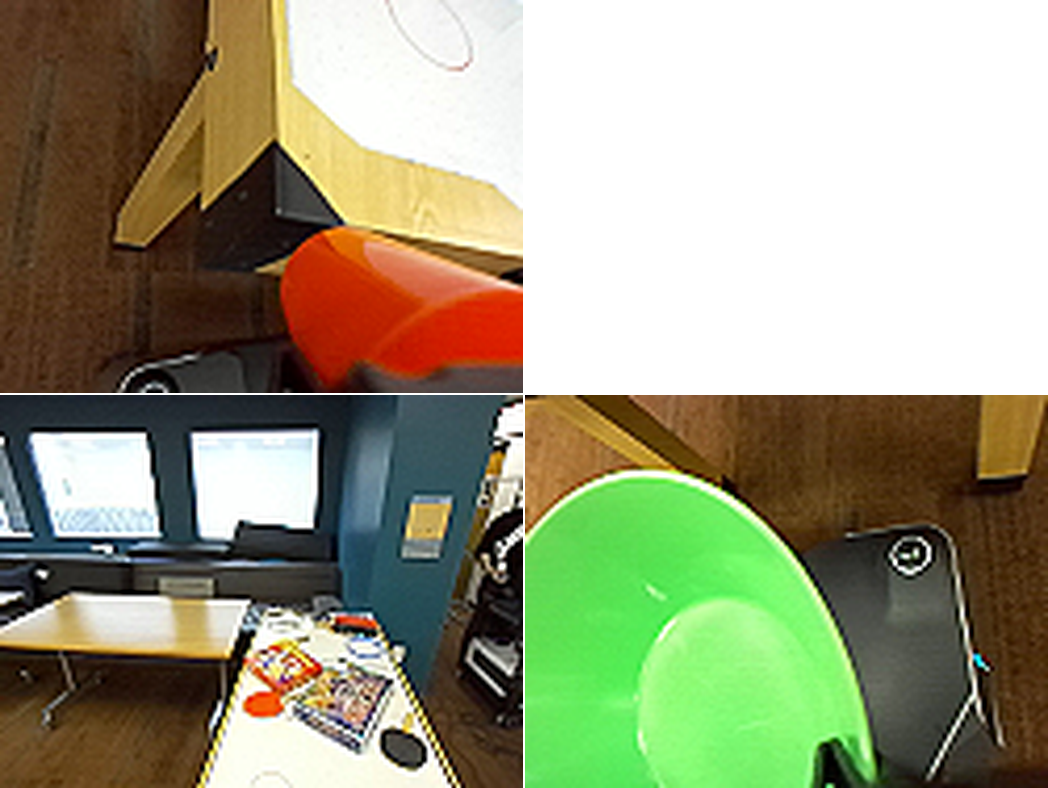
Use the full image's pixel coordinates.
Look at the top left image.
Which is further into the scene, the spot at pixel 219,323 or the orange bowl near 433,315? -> spot at pixel 219,323
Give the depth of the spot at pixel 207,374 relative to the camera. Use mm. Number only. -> 671
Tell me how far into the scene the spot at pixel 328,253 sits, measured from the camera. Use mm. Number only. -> 146
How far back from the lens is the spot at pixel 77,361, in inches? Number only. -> 31.7
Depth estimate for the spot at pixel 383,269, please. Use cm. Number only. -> 12.3
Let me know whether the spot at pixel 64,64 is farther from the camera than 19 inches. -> Yes.
